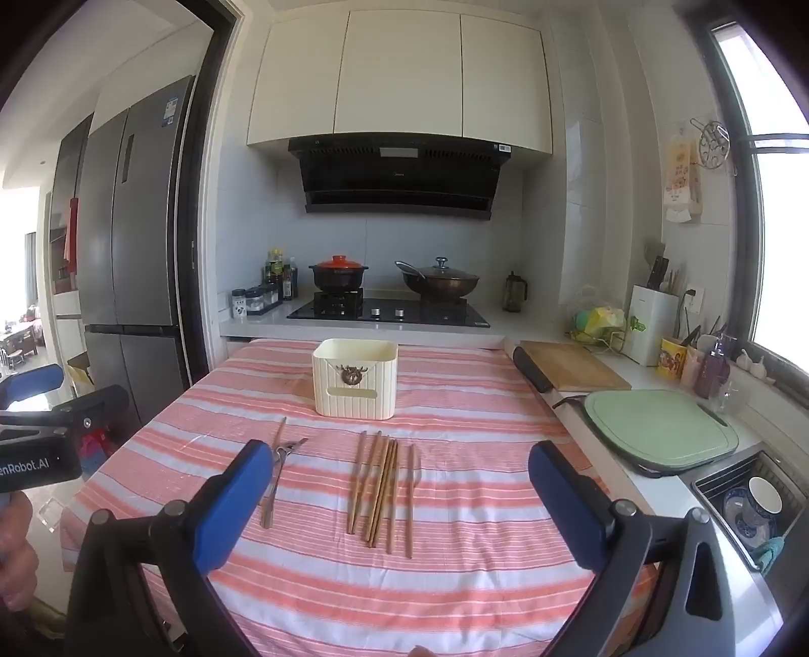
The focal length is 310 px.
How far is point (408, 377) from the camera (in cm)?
79.9
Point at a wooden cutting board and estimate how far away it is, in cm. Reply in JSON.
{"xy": [569, 366], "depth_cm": 71.0}
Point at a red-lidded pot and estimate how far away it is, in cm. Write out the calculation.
Pixel: (338, 274)
Opposite edges: (314, 274), (363, 272)
Apparent size = √((363 - 314)² + (274 - 272)²) = 49 px
Actual size ≈ 20.5 cm
Distance from the camera = focal length × actual size / apparent size = 310 × 20.5 / 49 = 129.7 cm
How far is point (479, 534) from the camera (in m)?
0.344
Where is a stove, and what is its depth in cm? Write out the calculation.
Pixel: (352, 307)
Opposite edges: (308, 303), (475, 311)
Apparent size = √((475 - 308)² + (311 - 303)²) = 167 px
Actual size ≈ 72.0 cm
Distance from the camera = focal length × actual size / apparent size = 310 × 72.0 / 167 = 133.7 cm
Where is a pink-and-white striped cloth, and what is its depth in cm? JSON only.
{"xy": [493, 580], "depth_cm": 27.1}
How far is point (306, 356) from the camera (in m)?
0.901
